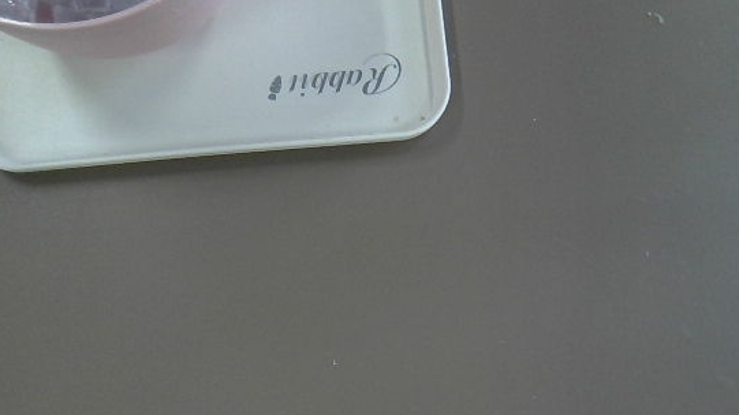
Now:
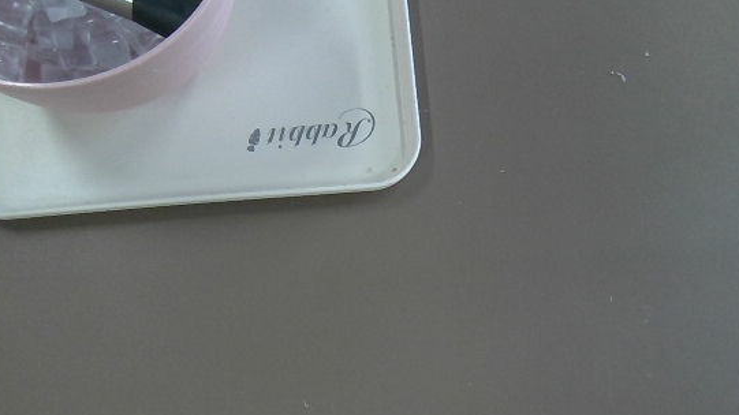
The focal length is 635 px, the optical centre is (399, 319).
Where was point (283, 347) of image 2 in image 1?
[308, 304]
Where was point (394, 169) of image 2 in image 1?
[422, 118]
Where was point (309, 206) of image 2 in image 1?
[333, 158]
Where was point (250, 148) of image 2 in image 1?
[271, 96]
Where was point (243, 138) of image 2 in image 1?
[264, 86]
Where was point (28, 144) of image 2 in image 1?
[39, 92]
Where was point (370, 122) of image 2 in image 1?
[397, 68]
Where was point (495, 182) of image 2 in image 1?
[527, 131]
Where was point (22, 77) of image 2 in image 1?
[33, 19]
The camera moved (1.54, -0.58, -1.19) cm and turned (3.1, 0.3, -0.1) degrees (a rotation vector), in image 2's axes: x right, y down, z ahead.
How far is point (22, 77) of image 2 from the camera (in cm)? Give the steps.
Match in image 1: (33, 19)
Lens distortion: small
With the camera's turn undone = (33, 19) rotated by (-3.1, -0.3, 0.1) degrees = (38, 59)
Shift in y = 59 - 77 = -18 px
Pixels from centre = 59 - 319 = -260 px
Depth = (focal length * move down - pixels from centre * move ahead) / shift = (635 * (-0.58) - (-260) * (-1.19)) / (-18) = (-368.3 - 309.4) / (-18) = -677.7 / (-18) = 37.7 cm
